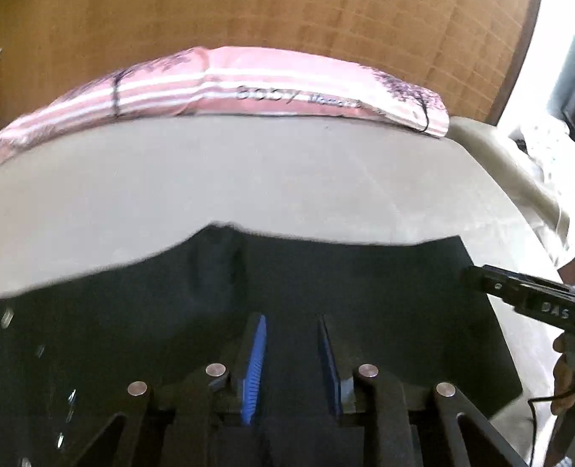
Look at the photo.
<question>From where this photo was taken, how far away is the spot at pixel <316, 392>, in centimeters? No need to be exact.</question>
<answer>It's roughly 15cm from the lens.</answer>
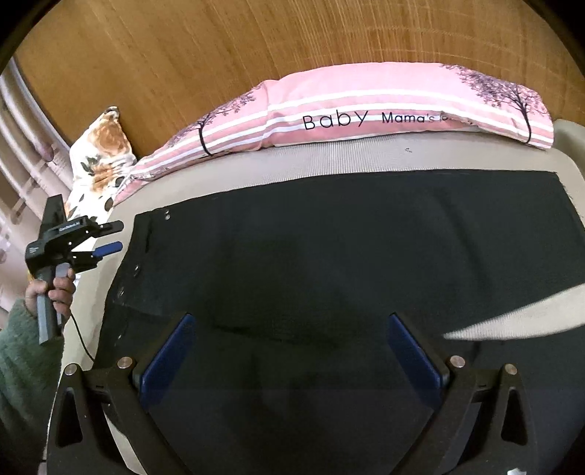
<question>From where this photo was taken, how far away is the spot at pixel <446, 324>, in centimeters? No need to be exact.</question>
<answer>It's roughly 15cm from the lens.</answer>
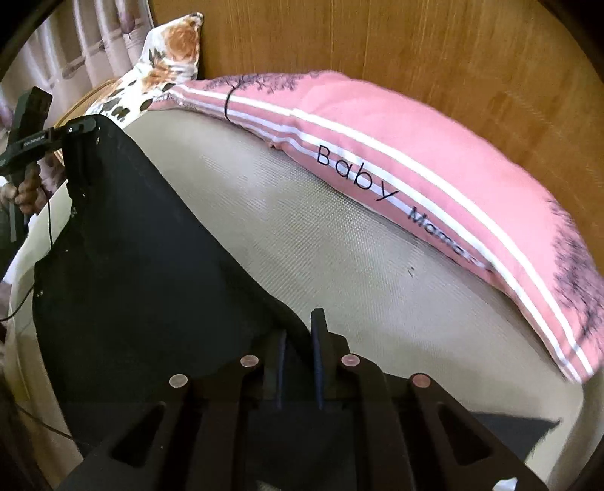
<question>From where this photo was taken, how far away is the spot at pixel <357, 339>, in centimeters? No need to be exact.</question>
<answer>It's roughly 19cm from the lens.</answer>
